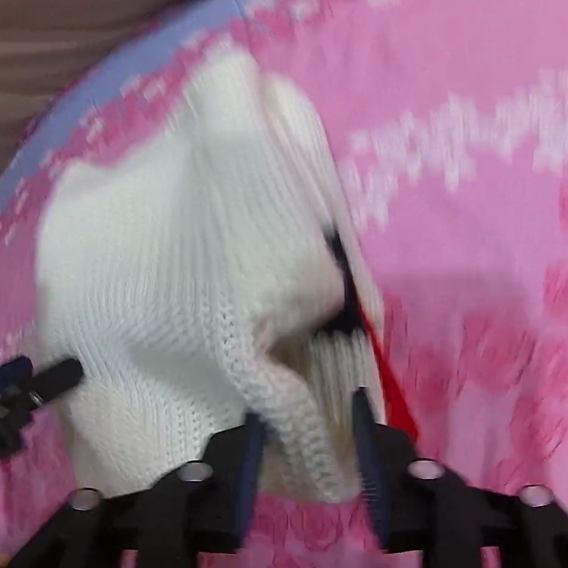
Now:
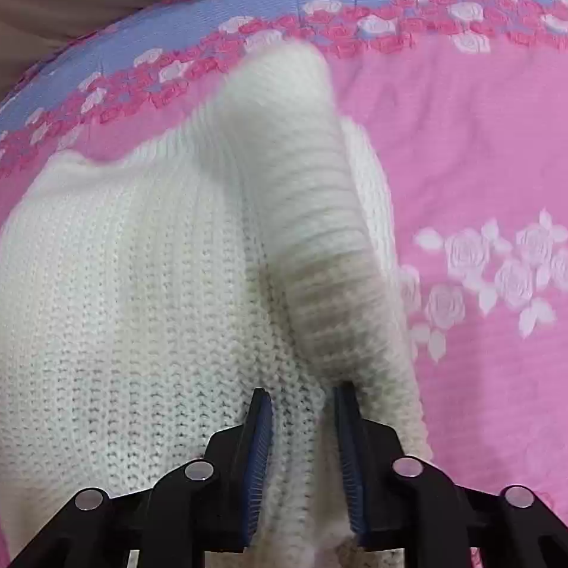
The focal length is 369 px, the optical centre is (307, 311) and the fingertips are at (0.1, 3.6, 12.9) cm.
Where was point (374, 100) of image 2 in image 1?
[308, 61]
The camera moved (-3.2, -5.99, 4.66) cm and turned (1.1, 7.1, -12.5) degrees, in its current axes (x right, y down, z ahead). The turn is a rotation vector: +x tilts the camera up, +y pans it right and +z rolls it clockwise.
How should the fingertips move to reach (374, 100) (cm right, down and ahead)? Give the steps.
In image 1: (308, 61)
Lens distortion: noticeable, but triangulation still works here
Corrected for the turn = (308, 61) rotated by (-1.1, -7.1, 12.5) degrees = (316, 73)
Shift in x = 316 - 374 = -58 px
Pixels from centre = 316 - 307 = 9 px
Depth = (focal length × move right - pixels from centre × move ahead) / shift = (369 × (-3.2) - 9 × 4.66) / (-58) = (-1180.8 - 41.94) / (-58) = -1222.74 / (-58) = 21.1 cm
Right of the camera ≈ 4.4 cm
Down from the camera ≈ -14.0 cm
Offset = (right, down, depth) - fingertips = (4.4, -14.0, 21.1) - (0.1, 3.6, 12.9) = (4.3, -17.6, 8.2) cm
Between the fingers? no
